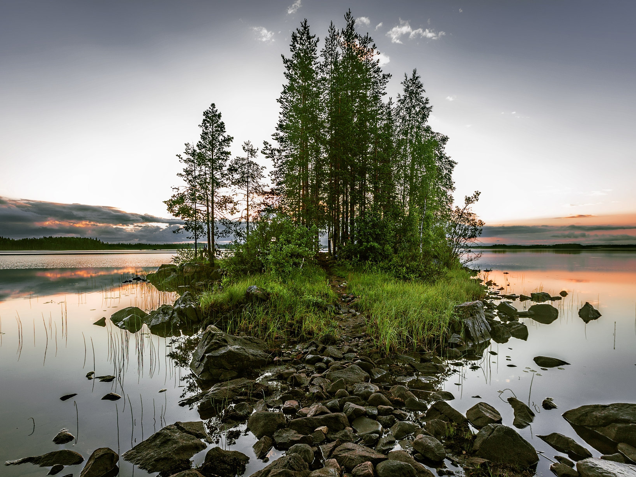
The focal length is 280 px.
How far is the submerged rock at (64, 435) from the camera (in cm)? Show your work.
Edges: (54, 442), (68, 430)
True size ≈ 29.1 cm
Size in pixels = √((68 − 54)² + (442 − 430)²) = 18 px
Distance from the camera = focal length × true size / size in pixels = 280 × 29.1 / 18 = 452.7 cm
